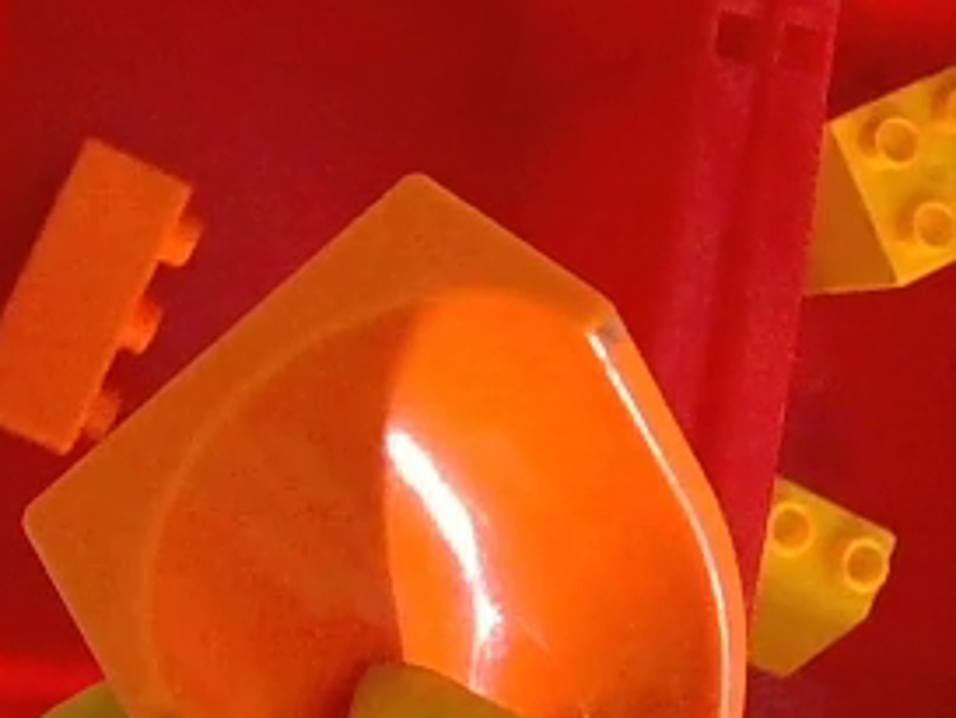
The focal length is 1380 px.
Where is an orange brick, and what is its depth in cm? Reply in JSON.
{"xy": [82, 295], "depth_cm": 22.1}
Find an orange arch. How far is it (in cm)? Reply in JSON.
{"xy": [404, 495], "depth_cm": 8.2}
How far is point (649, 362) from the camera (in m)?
0.190
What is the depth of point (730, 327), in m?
0.191
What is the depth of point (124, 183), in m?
0.223
